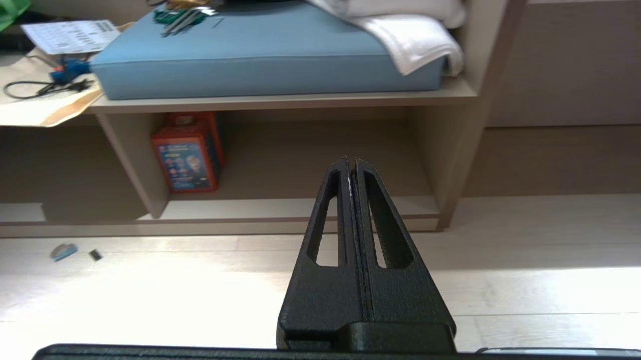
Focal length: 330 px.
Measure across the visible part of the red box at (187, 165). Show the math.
True size ~ 19.8 cm
Endpoints: (180, 126), (192, 192)
Size in the image = sqrt((192 - 180)**2 + (192 - 126)**2) = 67 px
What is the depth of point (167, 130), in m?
0.884
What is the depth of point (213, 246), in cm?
92.0
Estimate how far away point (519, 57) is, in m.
1.120
